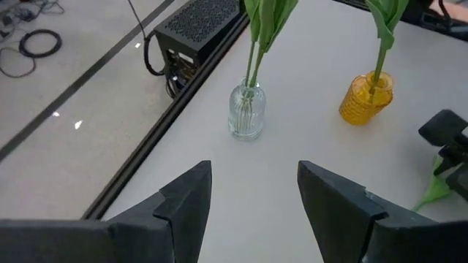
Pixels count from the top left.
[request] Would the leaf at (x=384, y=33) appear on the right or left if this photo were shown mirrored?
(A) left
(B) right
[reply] (A)
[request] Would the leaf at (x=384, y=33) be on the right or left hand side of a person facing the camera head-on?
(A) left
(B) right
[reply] (A)
